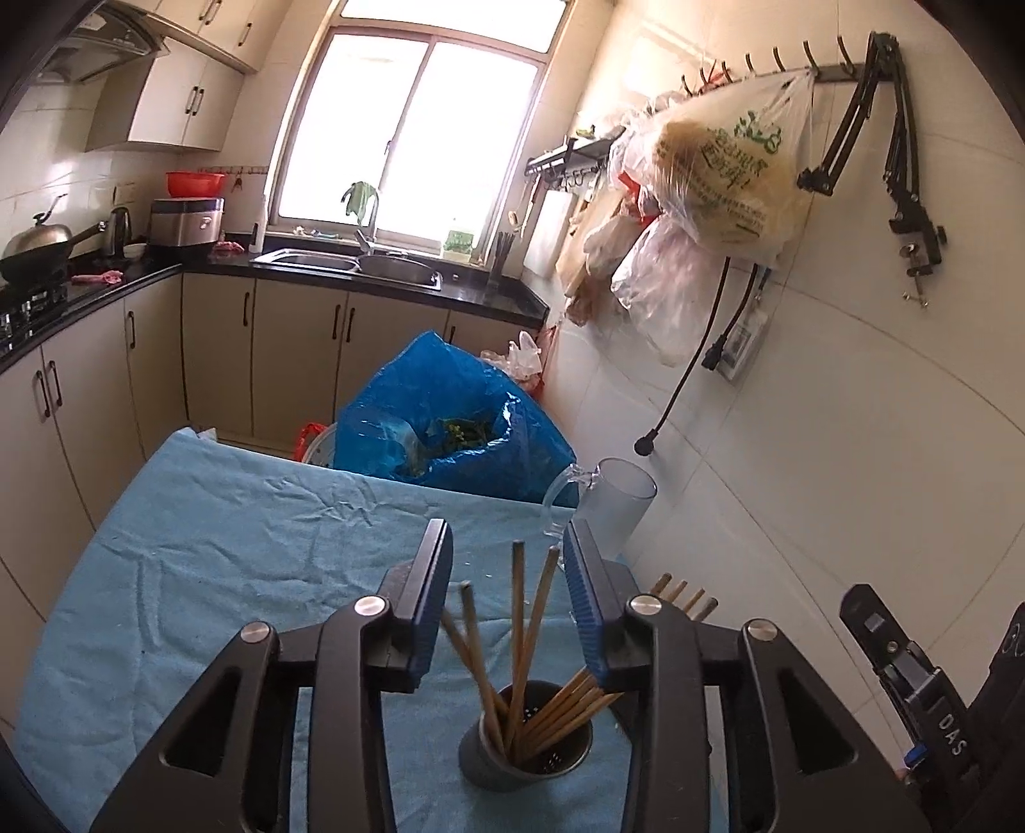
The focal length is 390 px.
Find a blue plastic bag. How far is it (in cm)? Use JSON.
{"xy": [389, 435], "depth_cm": 72.9}
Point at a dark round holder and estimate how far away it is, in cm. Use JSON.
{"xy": [482, 764], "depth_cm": 21.0}
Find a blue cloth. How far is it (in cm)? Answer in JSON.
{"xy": [218, 539], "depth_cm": 34.6}
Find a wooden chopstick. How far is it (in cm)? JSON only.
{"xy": [478, 672], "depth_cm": 19.3}
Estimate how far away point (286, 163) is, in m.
1.390
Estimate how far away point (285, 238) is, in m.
1.494
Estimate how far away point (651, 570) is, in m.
0.637
